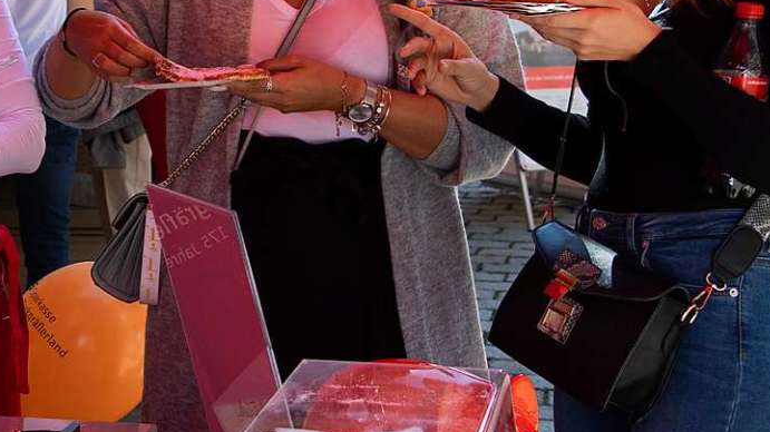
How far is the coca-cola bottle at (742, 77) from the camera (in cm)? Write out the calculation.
Edge pixels: (738, 2), (748, 198)
Actual size ≈ 29.3 cm
Size in the image = √((748 - 738)² + (198 - 2)²) = 196 px
Focal length ≈ 1270 px
Depth = focal length × actual size / size in the image = 1270 × 29.3 / 196 = 189.9 cm
